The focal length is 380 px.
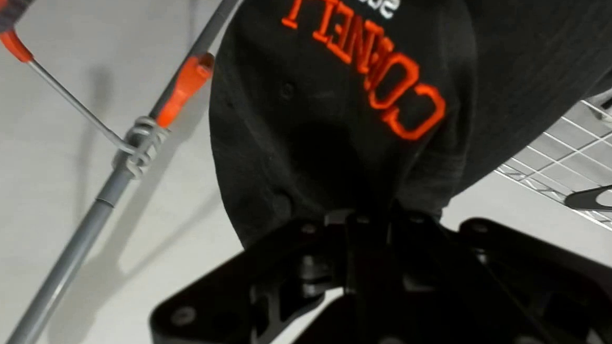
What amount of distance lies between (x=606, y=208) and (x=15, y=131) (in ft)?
3.292

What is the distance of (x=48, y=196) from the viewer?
0.674m

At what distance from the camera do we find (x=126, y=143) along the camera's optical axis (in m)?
0.578

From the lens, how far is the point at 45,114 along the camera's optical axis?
0.738m

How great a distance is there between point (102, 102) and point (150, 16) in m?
0.267

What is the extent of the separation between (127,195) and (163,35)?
0.415 meters

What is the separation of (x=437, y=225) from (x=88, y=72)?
86.4cm

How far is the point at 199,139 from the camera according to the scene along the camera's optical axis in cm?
78.7

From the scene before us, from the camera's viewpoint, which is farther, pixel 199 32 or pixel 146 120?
pixel 199 32

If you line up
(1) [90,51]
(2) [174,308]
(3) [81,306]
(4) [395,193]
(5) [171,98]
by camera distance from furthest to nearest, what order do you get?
(1) [90,51], (3) [81,306], (5) [171,98], (4) [395,193], (2) [174,308]

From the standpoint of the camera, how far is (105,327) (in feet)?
1.941

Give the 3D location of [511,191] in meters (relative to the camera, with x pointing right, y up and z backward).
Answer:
(0.497, -0.048, -0.939)

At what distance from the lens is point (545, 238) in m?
0.904

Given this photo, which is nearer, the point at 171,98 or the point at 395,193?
the point at 395,193

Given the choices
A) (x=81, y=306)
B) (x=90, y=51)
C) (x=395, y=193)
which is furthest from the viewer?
(x=90, y=51)

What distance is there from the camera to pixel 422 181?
0.466 feet

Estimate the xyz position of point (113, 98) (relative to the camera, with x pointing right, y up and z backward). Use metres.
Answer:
(-0.395, 0.151, -0.786)

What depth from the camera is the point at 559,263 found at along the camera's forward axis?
105 mm

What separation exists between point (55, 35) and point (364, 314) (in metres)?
0.969

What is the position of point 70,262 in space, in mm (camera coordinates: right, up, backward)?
(-307, -118, -498)

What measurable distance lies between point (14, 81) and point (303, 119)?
0.846 m

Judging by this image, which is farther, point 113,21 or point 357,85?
point 113,21

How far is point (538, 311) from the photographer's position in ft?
0.349
